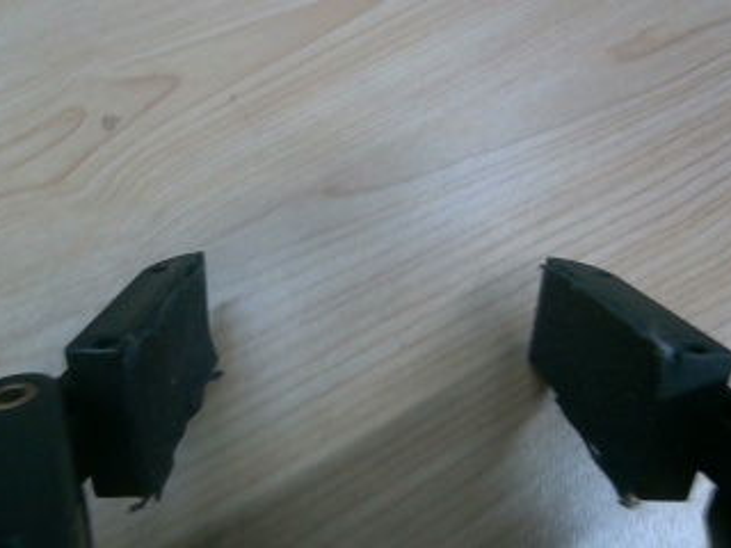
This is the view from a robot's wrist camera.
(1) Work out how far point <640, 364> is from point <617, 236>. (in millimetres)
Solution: 60 mm
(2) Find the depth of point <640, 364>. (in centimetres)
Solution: 6.9 cm
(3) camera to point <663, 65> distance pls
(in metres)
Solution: 0.143 m
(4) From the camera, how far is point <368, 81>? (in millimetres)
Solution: 133 mm
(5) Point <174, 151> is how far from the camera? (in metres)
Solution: 0.120 m
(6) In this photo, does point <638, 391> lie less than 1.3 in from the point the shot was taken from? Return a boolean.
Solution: False
